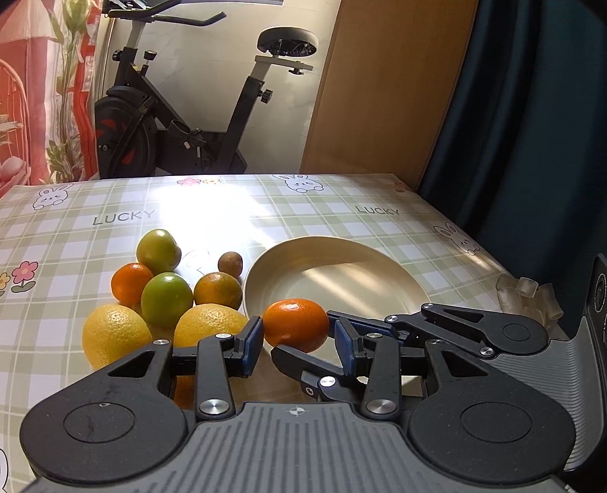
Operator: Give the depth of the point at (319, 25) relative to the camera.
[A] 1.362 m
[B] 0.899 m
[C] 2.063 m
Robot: B
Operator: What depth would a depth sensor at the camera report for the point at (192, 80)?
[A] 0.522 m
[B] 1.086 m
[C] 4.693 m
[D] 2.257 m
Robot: B
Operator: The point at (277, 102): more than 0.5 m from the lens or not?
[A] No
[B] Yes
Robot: B
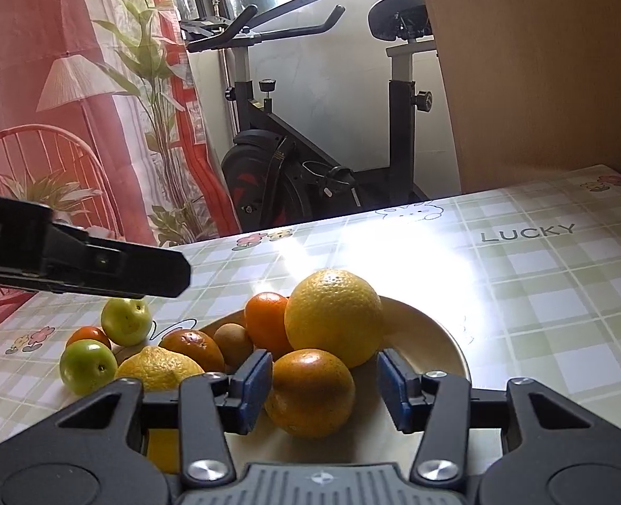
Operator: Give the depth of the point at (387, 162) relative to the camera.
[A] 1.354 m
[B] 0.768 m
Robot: A
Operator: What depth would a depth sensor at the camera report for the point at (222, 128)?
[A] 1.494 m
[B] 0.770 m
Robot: A
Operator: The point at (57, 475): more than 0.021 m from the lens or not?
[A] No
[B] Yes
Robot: B
